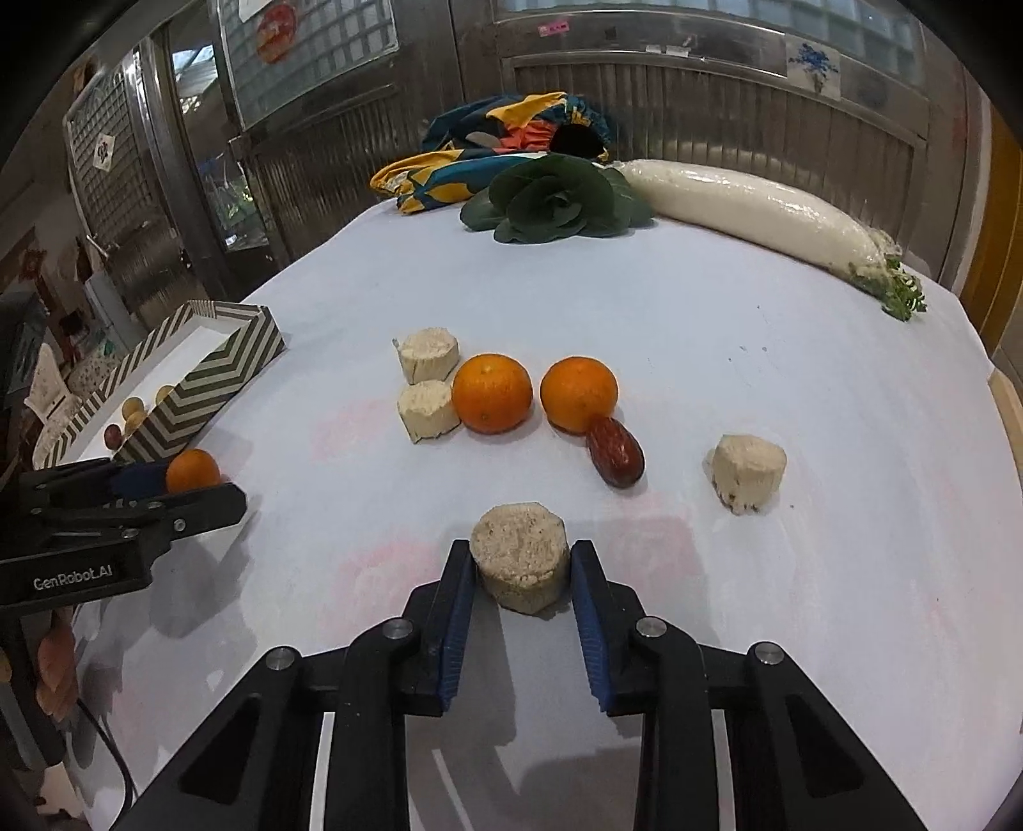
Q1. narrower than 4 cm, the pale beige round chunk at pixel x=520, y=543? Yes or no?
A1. Yes.

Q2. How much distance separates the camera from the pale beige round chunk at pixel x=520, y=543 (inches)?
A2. 4.5 in.

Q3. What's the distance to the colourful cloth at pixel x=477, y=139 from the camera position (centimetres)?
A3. 45.1 cm.

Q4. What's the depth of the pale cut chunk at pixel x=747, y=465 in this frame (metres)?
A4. 0.119 m.

